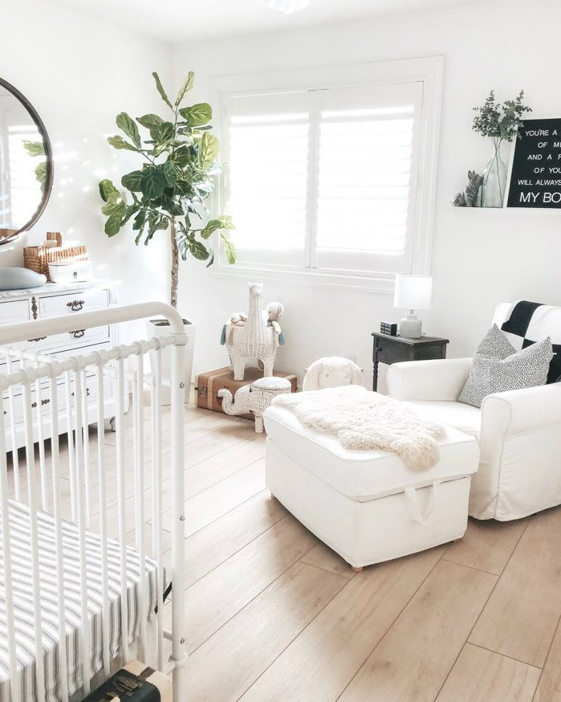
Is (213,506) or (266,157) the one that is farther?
(266,157)

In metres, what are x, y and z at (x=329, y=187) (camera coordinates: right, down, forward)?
(0.32, -1.05, 4.13)

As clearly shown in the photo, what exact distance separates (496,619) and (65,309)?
99.7 inches

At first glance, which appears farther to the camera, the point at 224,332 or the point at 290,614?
the point at 224,332

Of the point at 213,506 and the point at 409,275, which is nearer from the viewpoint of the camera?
the point at 213,506

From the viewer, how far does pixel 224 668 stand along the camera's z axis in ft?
6.09

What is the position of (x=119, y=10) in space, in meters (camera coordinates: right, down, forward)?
(-0.96, -2.03, 3.83)

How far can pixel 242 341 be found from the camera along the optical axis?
411 centimetres

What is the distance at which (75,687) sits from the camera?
136 cm

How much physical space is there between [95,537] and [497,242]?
112 inches

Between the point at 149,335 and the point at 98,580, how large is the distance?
9.51 feet

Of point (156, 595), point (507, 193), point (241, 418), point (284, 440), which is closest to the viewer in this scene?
point (156, 595)

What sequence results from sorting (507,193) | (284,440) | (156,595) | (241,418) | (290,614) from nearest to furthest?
1. (156,595)
2. (290,614)
3. (284,440)
4. (507,193)
5. (241,418)

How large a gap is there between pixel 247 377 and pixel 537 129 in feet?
7.51

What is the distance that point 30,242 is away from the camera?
3.76 metres

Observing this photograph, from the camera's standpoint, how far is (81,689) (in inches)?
55.2

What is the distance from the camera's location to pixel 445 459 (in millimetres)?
2437

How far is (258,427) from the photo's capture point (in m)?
3.85

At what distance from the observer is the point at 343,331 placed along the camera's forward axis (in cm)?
425

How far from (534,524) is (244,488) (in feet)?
4.32

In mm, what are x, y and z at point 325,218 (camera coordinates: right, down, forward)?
(295, -871, 4194)

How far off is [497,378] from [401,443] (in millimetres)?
832

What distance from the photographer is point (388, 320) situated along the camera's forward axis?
4.07m
